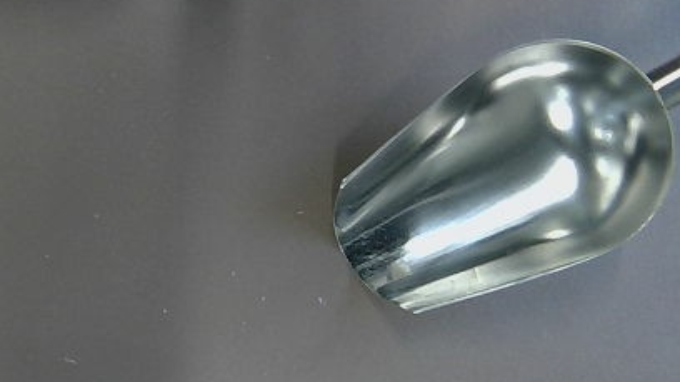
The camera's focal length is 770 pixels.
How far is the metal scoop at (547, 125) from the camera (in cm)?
33.6
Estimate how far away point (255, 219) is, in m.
0.373
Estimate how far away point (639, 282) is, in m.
0.368
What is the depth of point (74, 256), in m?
0.373
